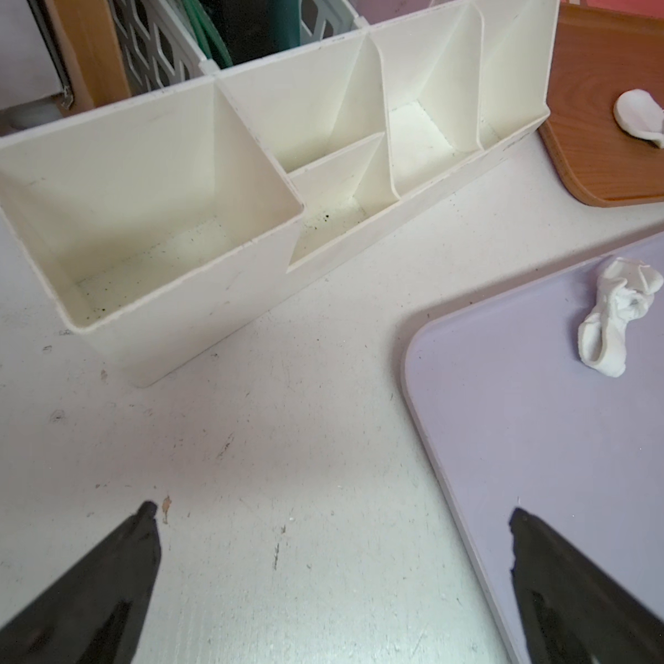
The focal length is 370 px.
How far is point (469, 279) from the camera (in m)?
0.260
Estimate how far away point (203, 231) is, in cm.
21.3
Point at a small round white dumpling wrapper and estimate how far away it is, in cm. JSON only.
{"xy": [645, 118], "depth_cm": 37.3}
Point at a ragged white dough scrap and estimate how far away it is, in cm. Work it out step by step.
Pixel: (612, 322)
Endpoints: (589, 367), (637, 259)
Size in pixels = √((637 - 589)² + (367 - 259)²) = 118 px
True size ≈ 9.1 cm
Distance = focal length × true size / size in pixels = 370 × 9.1 / 118 = 28.5 cm
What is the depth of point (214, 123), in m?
0.156
